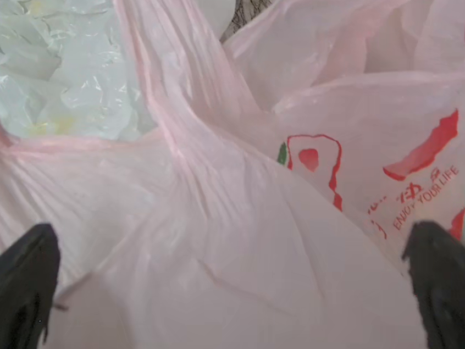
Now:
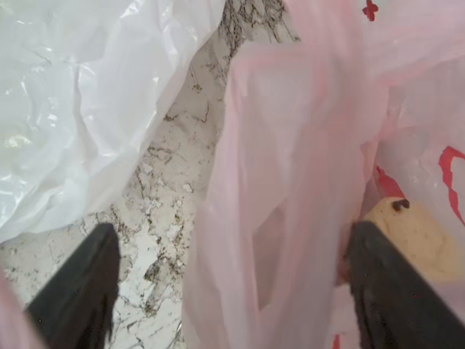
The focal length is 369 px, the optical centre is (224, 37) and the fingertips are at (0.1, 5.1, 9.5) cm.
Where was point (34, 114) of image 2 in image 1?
[104, 98]
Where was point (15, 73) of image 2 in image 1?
[87, 71]
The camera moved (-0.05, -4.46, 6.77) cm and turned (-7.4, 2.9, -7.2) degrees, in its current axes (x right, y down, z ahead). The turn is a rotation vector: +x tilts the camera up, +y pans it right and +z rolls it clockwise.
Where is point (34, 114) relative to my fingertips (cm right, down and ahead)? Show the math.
Same point in image 1: (104, 98)
Lens distortion: small
Corrected for the turn = (104, 98) rotated by (7.4, -2.9, 7.2) degrees = (81, 34)
Parallax in y = 34 - 114 = -80 px
Pixels from centre = 34 - 37 = -3 px
Depth = (focal length * move down - pixels from centre * move ahead) / parallax = (369 * (-4.46) - (-3) * 6.77) / (-80) = (-1645.74 - (-20.31)) / (-80) = -1625.43 / (-80) = 20.3 cm
Right of the camera: about -10.4 cm
Down from the camera: about 4.0 cm
From the fingertips = (right, down, depth) - fingertips = (-10.4, 4.0, 20.3) - (0.1, 5.1, 9.5) = (-10.5, -1.1, 10.8) cm
Would closing now pinch that exact spot? no
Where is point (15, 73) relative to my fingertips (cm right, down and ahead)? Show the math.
Same point in image 1: (87, 71)
Lens distortion: small
Corrected for the turn = (87, 71) rotated by (7.4, -2.9, 7.2) degrees = (65, 5)
Parallax in y = 5 - 73 = -68 px
Pixels from centre = 5 - 37 = -32 px
Depth = (focal length * move down - pixels from centre * move ahead) / parallax = (369 * (-4.46) - (-32) * 6.77) / (-68) = (-1645.74 - (-216.64)) / (-68) = -1429.1 / (-68) = 21.0 cm
Right of the camera = (x - centre x) * depth / focal length = (15 - 224) * 21.0 / 369 = -11.9 cm
Down from the camera = (y - centre y) * depth / focal length = (73 - 37) * 21.0 / 369 = 2.0 cm
From the fingertips = (right, down, depth) - fingertips = (-11.9, 2.0, 21.0) - (0.1, 5.1, 9.5) = (-12.0, -3.1, 11.5) cm
Would closing now pinch that exact spot? no
